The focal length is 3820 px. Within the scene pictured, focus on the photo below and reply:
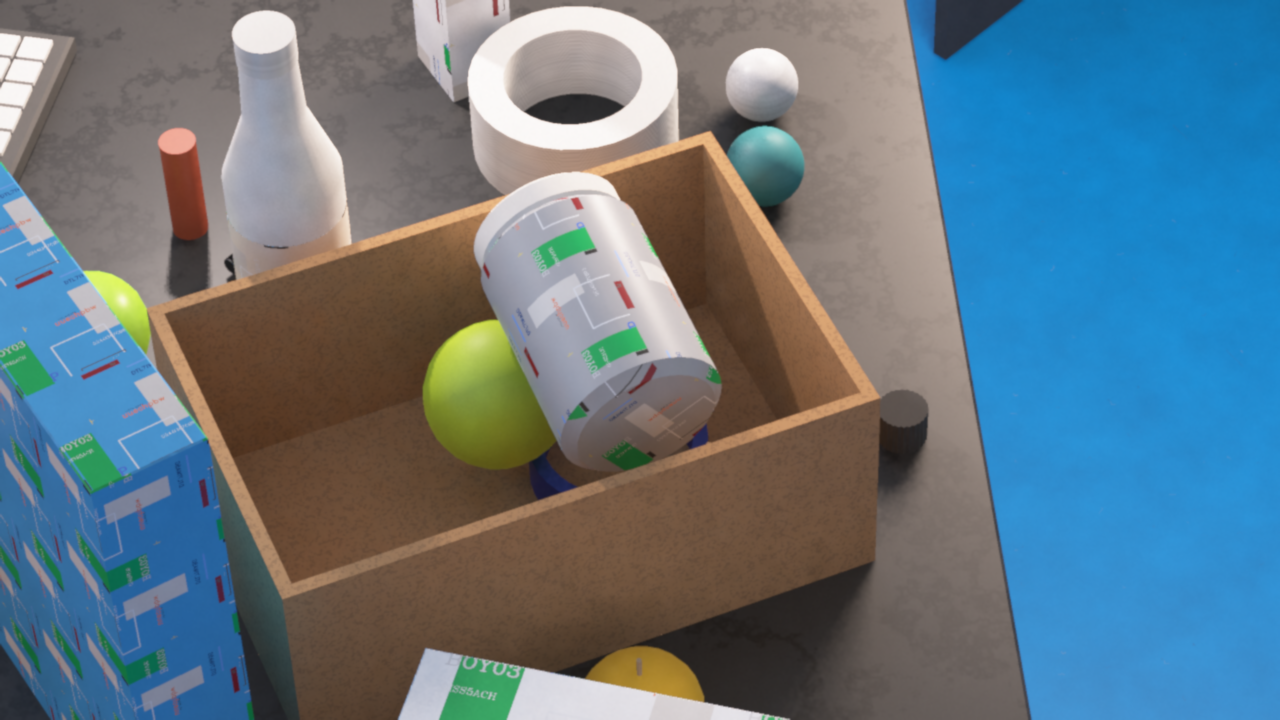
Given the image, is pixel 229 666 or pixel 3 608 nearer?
pixel 229 666

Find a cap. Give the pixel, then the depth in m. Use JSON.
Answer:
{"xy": [903, 421], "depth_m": 1.931}

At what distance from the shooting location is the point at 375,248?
6.185 feet

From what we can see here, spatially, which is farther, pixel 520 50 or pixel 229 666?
pixel 520 50

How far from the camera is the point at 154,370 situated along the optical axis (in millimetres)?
1599

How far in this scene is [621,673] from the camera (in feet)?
5.85

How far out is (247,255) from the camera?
190.8 centimetres

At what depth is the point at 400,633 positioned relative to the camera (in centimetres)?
178.5

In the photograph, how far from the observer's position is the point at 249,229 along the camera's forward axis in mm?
1891

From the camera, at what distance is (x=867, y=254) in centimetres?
204.0

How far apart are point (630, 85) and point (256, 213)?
30.2 centimetres

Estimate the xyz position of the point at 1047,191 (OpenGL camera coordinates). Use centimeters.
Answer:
(34.0, 14.1, -318.7)

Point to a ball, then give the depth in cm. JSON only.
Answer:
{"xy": [761, 85], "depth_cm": 208.3}

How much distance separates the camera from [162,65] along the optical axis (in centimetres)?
215.5

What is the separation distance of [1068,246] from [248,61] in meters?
1.43

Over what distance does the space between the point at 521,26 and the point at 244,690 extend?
1.749 ft

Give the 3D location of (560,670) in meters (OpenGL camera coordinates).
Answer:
(-0.039, -0.151, -1.854)

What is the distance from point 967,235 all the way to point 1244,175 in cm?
24.4
